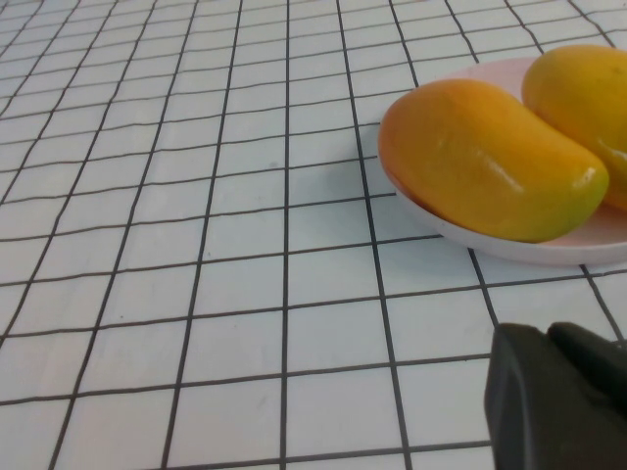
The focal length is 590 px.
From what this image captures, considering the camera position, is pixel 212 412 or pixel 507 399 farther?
pixel 212 412

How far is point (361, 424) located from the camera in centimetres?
24.8

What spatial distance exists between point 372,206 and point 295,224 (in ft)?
0.155

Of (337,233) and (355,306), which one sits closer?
(355,306)

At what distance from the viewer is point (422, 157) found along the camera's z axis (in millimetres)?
300

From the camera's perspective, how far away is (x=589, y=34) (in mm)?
464

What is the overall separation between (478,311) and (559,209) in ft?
0.194

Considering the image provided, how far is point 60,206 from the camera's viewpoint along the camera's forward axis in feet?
1.314

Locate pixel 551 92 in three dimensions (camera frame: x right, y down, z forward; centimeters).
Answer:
(12.6, -7.9, 31.2)

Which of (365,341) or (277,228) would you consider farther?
(277,228)

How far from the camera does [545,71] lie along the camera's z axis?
32.1 centimetres

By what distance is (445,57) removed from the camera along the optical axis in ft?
1.556

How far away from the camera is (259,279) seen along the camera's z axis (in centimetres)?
32.0

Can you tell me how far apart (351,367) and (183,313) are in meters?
0.096

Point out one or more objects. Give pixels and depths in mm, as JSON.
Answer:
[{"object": "pink plate", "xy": [529, 250], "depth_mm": 280}]

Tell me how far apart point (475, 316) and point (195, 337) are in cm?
13.7

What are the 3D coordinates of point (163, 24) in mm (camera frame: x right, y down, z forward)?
(-151, -226, 616)

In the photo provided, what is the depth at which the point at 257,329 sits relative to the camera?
294 millimetres
